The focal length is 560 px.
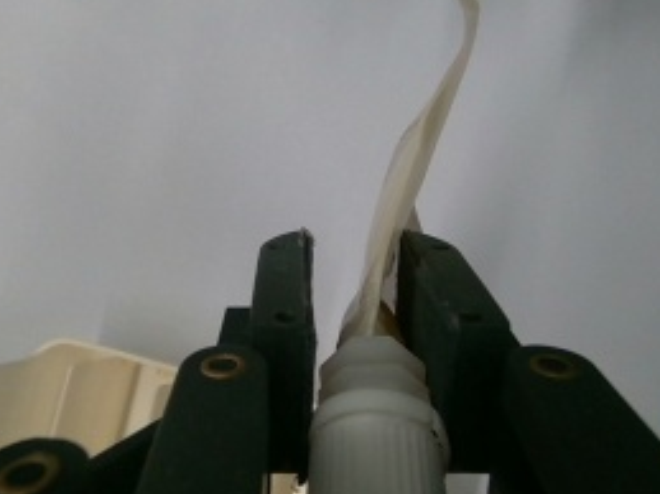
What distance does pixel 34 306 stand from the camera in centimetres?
35.5

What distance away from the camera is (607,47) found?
31.8cm

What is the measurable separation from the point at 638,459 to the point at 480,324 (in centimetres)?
2.6

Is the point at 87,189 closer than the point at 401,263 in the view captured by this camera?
No

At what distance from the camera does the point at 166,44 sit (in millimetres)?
363

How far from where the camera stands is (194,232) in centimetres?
34.4

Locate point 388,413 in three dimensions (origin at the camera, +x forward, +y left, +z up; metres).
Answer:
(0.078, -0.008, -0.023)

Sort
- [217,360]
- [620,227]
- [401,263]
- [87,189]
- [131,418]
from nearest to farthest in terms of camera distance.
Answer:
[217,360]
[401,263]
[620,227]
[131,418]
[87,189]

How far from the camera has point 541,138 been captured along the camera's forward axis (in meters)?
0.318

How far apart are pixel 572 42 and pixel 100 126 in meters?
0.297

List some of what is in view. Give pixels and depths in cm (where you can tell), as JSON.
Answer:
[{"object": "pouch", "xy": [419, 148]}, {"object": "white screw cap", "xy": [373, 451], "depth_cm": 7.3}, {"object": "tray", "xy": [47, 401], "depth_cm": 30.2}]

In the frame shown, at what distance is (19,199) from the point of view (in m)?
0.366

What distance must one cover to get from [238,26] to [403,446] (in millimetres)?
337

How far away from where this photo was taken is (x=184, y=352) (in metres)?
0.335

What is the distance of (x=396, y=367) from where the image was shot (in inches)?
3.44

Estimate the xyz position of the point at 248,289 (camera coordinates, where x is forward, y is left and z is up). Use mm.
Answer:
(334, 50, -26)

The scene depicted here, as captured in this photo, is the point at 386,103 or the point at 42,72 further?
the point at 42,72

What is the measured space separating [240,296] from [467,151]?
158mm
